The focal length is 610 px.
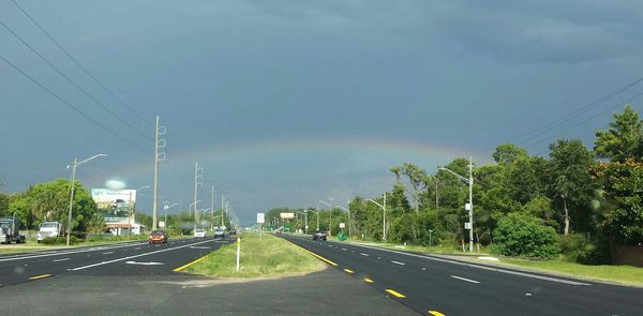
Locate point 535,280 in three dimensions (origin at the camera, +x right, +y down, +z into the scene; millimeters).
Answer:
(8733, 4991, 24812)

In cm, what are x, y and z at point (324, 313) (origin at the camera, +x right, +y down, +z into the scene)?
(6, 321, 1253)

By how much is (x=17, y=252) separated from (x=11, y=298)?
114 feet

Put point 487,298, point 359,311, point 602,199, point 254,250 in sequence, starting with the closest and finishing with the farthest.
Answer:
point 359,311, point 487,298, point 602,199, point 254,250

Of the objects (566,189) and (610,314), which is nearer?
(610,314)

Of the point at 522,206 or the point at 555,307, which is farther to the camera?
the point at 522,206

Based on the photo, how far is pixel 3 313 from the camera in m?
11.9

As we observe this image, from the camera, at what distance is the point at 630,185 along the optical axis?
1470 inches

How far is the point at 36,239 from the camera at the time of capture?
77375 mm

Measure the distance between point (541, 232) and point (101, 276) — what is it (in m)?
39.8

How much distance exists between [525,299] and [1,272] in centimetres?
1908

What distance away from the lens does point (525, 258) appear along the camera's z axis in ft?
162

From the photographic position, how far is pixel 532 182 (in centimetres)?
7550

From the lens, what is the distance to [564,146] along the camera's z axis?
218 feet

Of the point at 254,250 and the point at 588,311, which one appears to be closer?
the point at 588,311

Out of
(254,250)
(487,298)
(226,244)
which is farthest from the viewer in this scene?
(226,244)

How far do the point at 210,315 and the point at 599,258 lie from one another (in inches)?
1459

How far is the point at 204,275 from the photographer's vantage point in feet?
74.8

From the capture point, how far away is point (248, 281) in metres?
20.6

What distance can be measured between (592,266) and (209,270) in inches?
1018

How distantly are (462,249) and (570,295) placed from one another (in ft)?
186

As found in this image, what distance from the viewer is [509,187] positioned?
259 feet

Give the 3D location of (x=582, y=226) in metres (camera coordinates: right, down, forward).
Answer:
(27.84, 7.32, 64.81)
